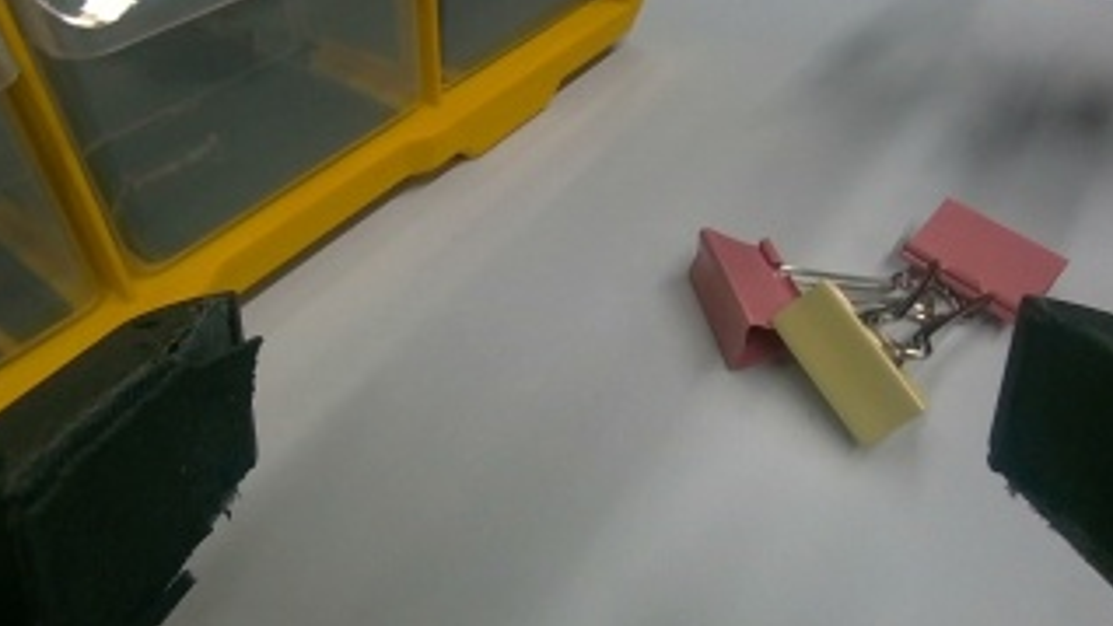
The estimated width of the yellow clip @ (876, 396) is 0.019 m.
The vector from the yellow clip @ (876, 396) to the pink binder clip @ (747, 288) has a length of 0.047 m.
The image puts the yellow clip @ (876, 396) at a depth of 0.196 m.
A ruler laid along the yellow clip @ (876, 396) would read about 0.040 m.
